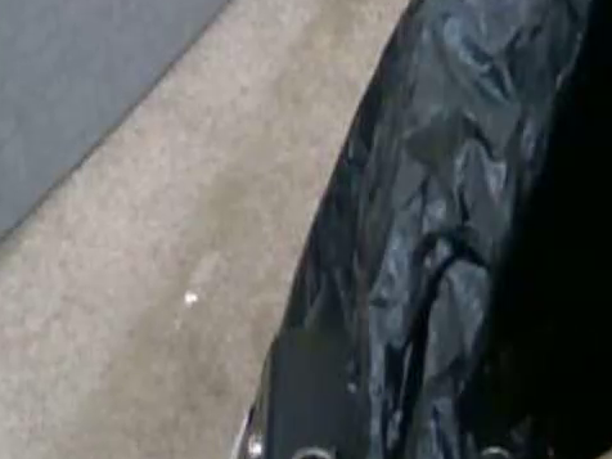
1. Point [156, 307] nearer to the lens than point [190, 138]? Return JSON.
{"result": true}
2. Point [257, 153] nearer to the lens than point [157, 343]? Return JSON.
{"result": false}
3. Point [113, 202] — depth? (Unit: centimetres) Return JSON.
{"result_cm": 57.3}
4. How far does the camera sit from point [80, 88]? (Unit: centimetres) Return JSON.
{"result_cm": 55.2}
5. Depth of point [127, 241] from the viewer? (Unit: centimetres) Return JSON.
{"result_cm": 55.3}
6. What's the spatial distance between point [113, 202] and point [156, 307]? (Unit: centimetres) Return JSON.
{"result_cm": 9.8}
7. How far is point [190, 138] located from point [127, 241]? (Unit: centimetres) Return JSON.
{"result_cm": 10.5}
